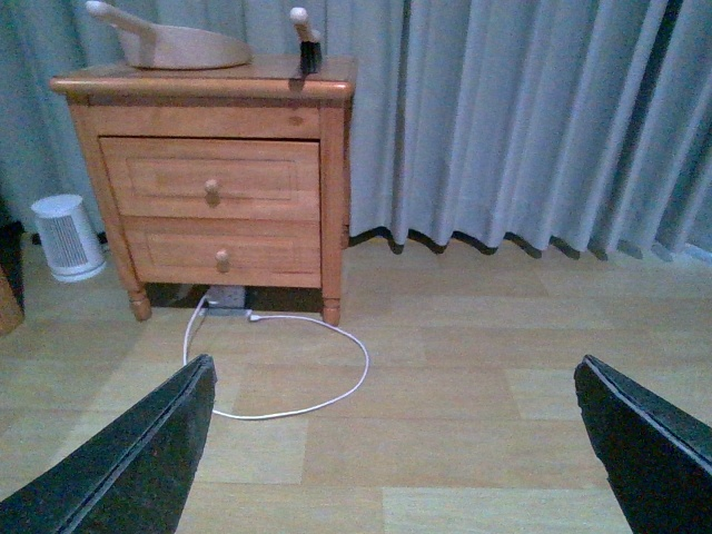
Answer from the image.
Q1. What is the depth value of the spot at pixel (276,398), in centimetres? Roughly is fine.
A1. 80 cm.

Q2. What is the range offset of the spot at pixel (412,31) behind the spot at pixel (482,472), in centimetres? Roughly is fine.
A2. 23 cm.

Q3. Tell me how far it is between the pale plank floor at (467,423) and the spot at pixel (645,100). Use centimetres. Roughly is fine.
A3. 84 cm.

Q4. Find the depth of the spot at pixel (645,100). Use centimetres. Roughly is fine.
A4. 100 cm.

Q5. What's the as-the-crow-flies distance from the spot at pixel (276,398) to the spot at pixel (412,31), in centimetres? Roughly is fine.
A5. 79 cm.

